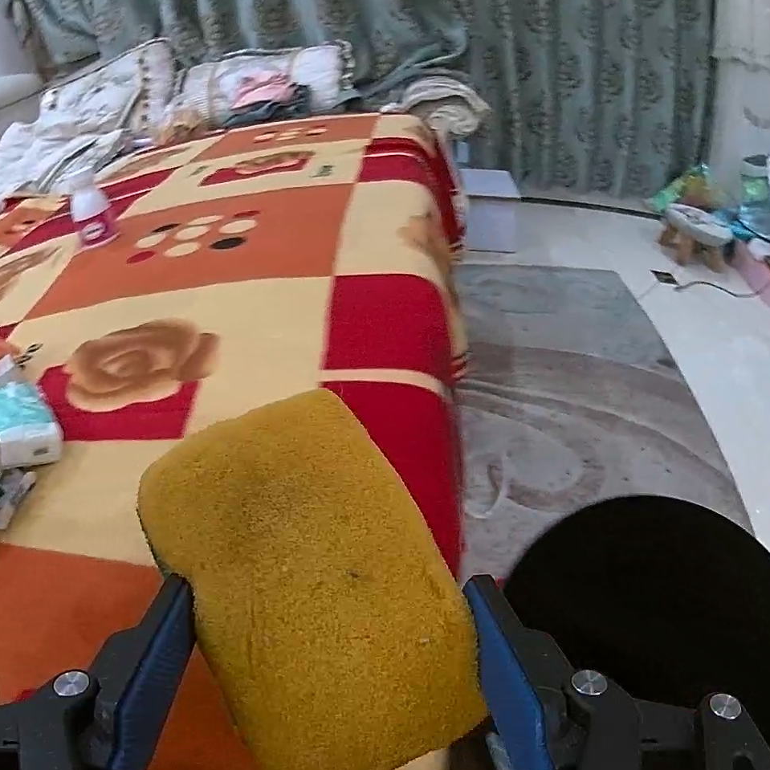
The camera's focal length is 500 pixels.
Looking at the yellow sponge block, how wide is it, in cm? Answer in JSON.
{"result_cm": 5.6}
